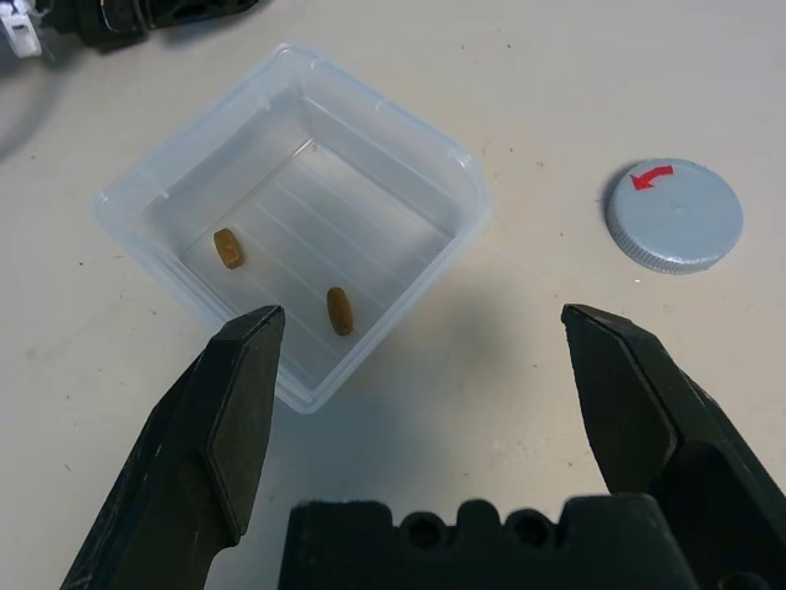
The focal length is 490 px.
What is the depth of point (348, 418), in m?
0.189
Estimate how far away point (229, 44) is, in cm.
27.9
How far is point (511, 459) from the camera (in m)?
0.179
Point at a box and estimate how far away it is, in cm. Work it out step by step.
Pixel: (186, 184)
Endpoints: (205, 112), (406, 310)
Apparent span = √((406 - 205)² + (310 - 112)²) = 282 px
True span ≈ 11.3 cm
Distance from the camera = focal length · true span / apparent span = 490 · 11.3 / 282 = 19.6 cm
